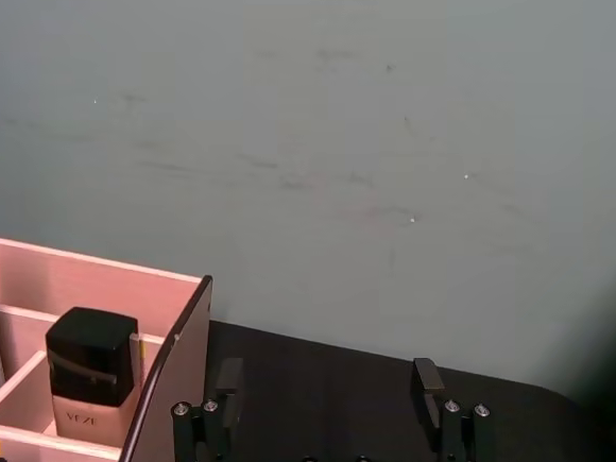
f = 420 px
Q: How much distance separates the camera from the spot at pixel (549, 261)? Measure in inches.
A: 15.9 inches.
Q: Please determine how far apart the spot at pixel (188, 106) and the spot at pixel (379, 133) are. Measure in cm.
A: 17.4 centimetres.
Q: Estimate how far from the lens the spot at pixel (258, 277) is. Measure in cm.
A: 44.5 centimetres.
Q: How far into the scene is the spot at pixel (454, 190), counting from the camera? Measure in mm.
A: 385 millimetres.
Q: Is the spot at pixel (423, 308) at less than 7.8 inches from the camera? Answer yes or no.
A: No.
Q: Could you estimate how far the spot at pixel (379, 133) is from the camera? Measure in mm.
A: 371 millimetres.
